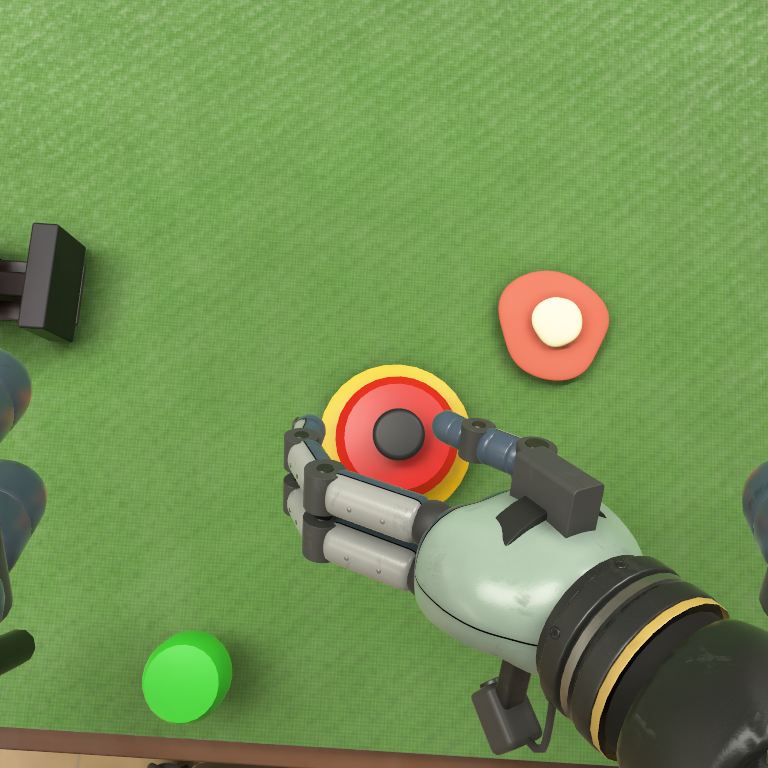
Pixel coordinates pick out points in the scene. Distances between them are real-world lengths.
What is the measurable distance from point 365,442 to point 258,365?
120 millimetres

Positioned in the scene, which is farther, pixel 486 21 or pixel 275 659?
pixel 486 21

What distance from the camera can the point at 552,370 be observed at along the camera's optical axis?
20.91 inches

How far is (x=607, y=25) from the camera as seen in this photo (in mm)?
589

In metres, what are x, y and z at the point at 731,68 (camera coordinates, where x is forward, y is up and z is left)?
(0.585, 0.273, -0.301)

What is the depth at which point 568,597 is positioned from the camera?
0.21 meters

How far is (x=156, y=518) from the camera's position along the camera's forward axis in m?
0.52

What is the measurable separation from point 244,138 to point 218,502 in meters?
0.30

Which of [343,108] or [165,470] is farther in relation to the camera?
[343,108]

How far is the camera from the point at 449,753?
0.50m

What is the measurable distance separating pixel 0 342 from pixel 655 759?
0.54 m

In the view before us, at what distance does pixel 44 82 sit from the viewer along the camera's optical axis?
572 mm

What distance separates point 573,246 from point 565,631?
41.3 centimetres

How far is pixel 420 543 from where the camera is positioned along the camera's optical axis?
0.816 ft

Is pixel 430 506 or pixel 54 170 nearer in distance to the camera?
pixel 430 506

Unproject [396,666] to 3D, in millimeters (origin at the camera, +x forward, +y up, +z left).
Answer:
(508, -213, -9)

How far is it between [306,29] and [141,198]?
8.05 inches

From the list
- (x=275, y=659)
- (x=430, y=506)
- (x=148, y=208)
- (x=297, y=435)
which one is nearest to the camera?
(x=430, y=506)

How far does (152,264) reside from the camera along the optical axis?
551 mm

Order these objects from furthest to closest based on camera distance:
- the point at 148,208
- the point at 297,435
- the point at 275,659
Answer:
the point at 148,208, the point at 275,659, the point at 297,435

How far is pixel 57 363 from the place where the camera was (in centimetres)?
53.8

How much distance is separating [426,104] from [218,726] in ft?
1.71

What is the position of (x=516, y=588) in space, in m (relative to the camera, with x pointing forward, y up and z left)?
(0.223, -0.067, -0.044)
